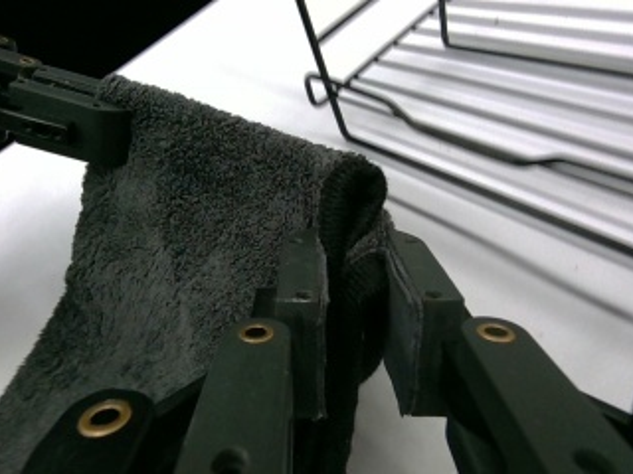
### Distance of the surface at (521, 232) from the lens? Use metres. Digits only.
0.195

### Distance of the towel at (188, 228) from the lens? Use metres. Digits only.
0.157

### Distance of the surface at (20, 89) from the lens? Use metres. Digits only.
0.148

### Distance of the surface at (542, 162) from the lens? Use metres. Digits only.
0.216

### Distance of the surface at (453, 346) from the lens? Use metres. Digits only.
0.071

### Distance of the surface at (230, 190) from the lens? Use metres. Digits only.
0.142

